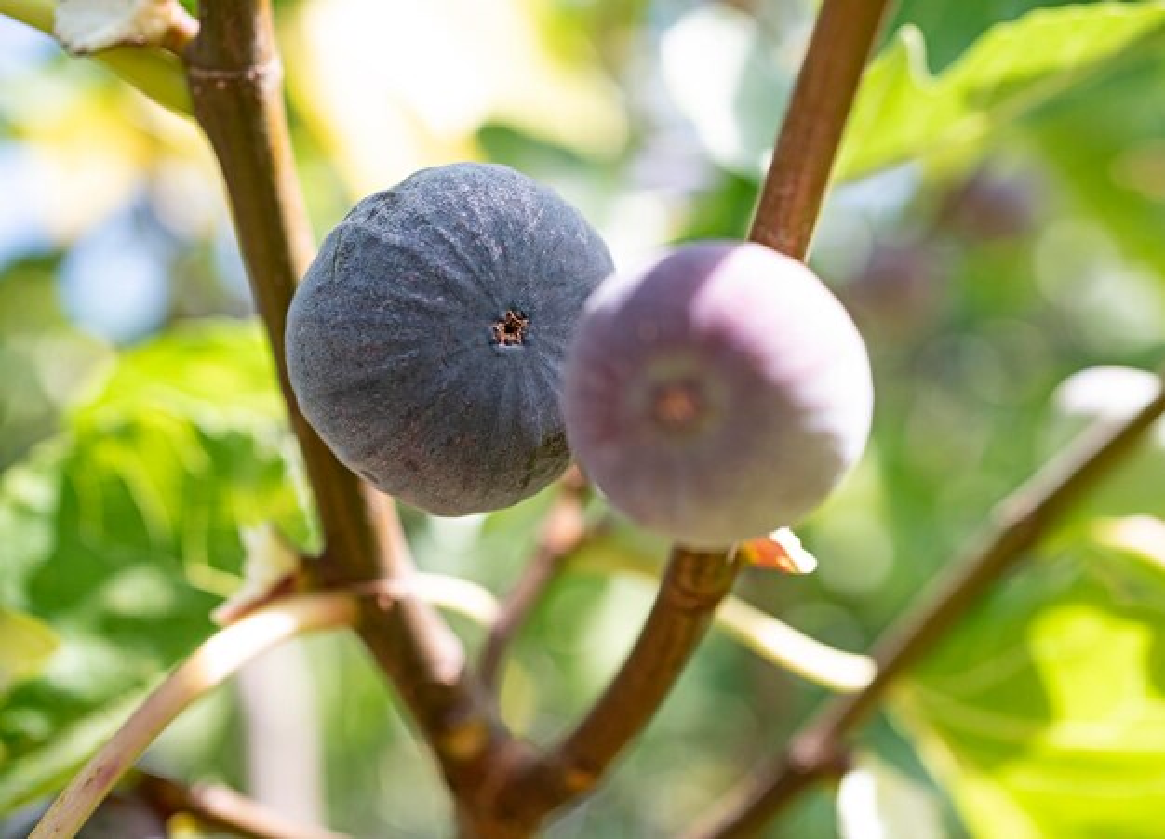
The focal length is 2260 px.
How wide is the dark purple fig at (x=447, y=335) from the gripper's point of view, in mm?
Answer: 45
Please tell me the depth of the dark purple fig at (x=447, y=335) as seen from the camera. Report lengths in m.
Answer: 0.295
